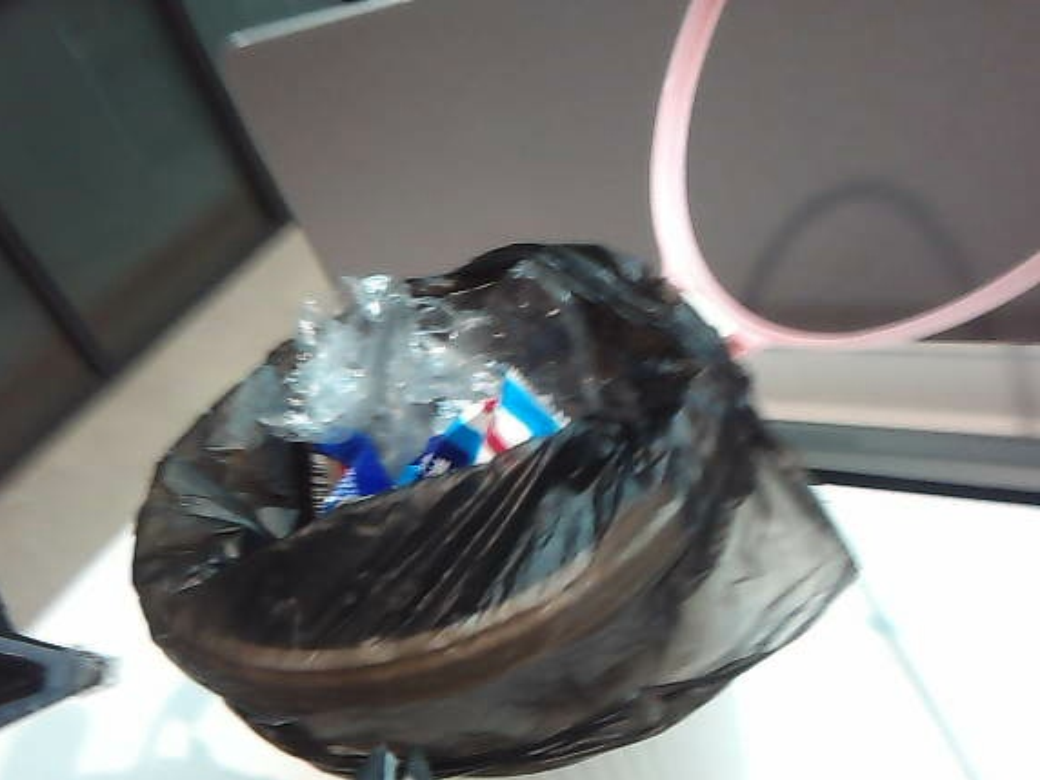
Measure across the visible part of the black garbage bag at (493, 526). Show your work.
Physical size ≈ 21.5 cm
Endpoints: (204, 683), (747, 389)
Size in the image = √((747 - 204)² + (683 - 389)²) = 617 px
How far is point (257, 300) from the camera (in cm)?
311.0
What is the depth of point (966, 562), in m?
0.502
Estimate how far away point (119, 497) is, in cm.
239.3
